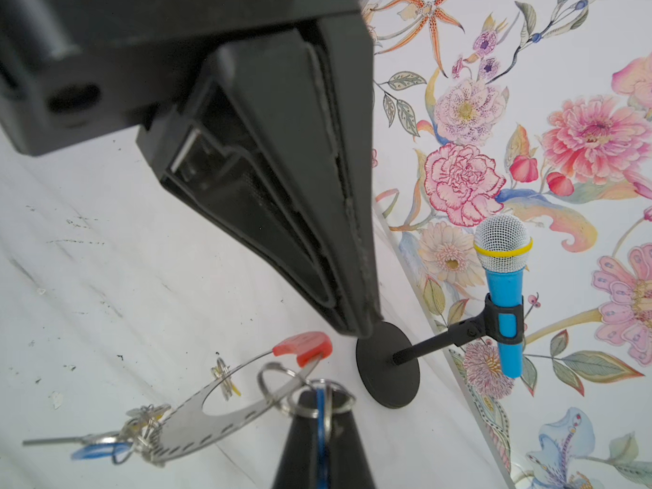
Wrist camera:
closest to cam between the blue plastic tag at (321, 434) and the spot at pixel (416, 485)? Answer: the blue plastic tag at (321, 434)
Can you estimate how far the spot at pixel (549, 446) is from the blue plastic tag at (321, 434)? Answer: 0.629 meters
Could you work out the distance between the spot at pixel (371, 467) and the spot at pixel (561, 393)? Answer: 0.324 meters
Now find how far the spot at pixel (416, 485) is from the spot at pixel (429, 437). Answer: 0.065 meters
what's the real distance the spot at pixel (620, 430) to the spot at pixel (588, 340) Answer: 0.115 meters
